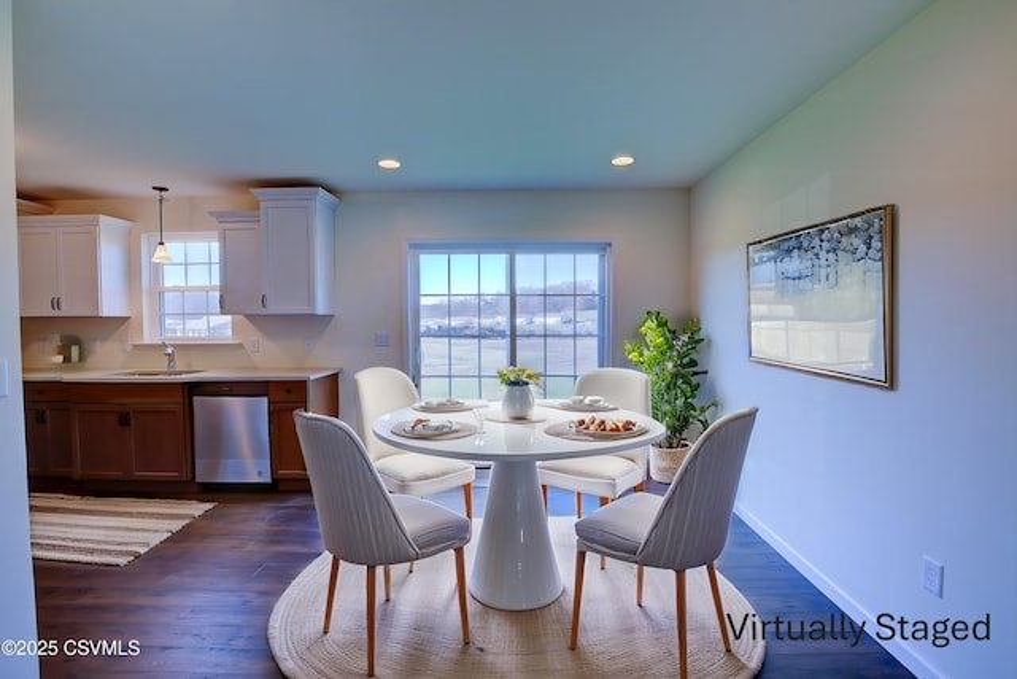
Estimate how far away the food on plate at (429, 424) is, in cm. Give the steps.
Endpoints: (410, 424), (453, 426)
Actual size ~ 17.6 cm
Apparent size = sqrt((453 - 410)**2 + (426 - 424)**2) = 43 px
Focal length ~ 500 px
Distance = focal length * actual size / apparent size = 500 * 17.6 / 43 = 204.7 cm
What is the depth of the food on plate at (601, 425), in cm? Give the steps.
Endpoints: (573, 422), (636, 427)
Actual size ~ 25.4 cm
Apparent size = sqrt((636 - 573)**2 + (427 - 422)**2) = 63 px
Distance = focal length * actual size / apparent size = 500 * 25.4 / 63 = 201.6 cm
